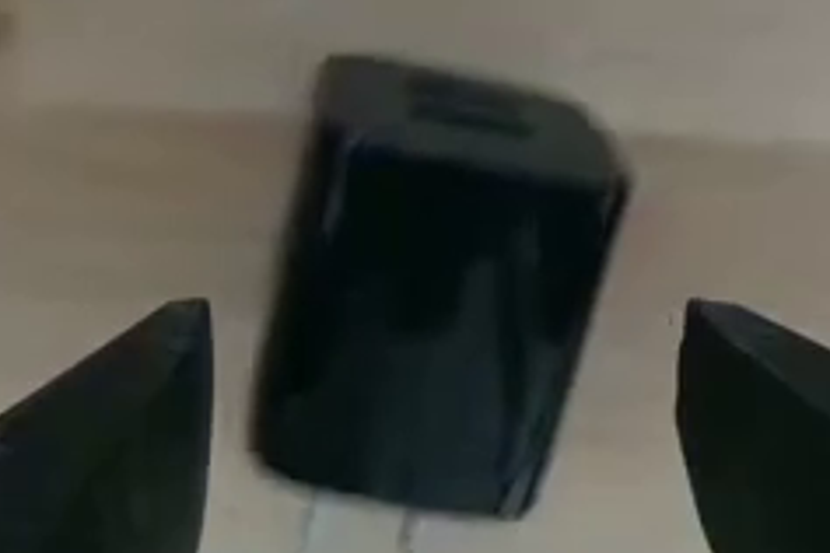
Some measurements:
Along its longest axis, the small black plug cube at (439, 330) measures 48 mm.
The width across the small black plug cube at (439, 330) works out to 34 mm.
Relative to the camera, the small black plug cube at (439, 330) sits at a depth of 120 mm.
